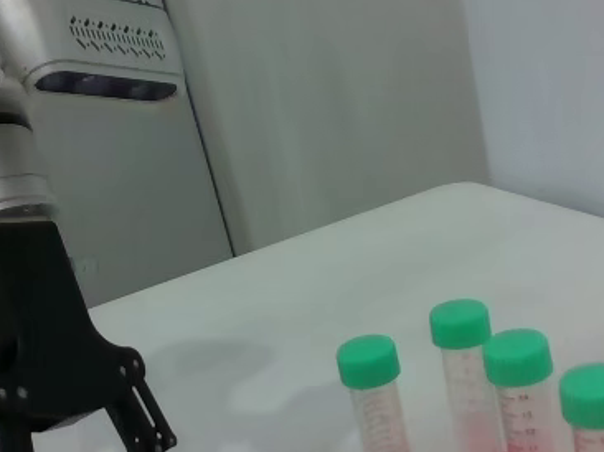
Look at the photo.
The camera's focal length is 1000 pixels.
**Question:** The surface at <344, 111> and the surface at <137, 446>: which one is nearer to the camera?
**Answer:** surface at <137, 446>

**Question:** How far does the camera sit from the wall at <291, 42> (m)? Just the number.
**Answer:** 1.55

**Question:** which of the surface at <330, 310> and the surface at <419, 400> does the camera see from farther away
**Answer:** surface at <330, 310>

**Question:** How far does the camera sit from the surface at <378, 121> (m)? Just the number.
**Answer:** 1.38

**Question:** Length of the straight line joining the surface at <344, 111> and the wall at <291, 42> (m)? Just the number.
**Answer:** 0.16

**Question:** How far away from the viewer does the surface at <408, 131> sit (m)? Just the number.
**Answer:** 1.32

